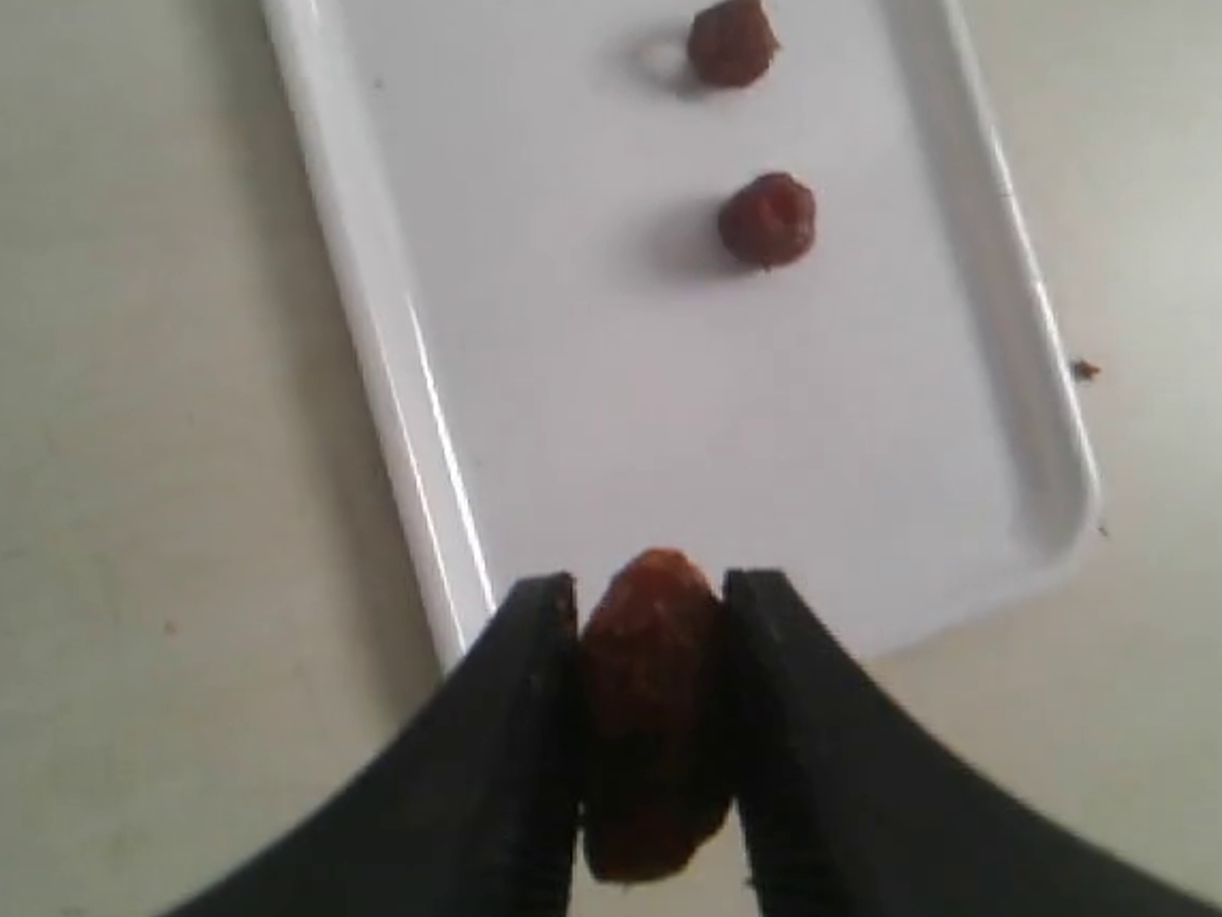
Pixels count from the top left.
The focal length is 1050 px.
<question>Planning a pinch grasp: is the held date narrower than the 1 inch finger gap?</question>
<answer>Yep</answer>
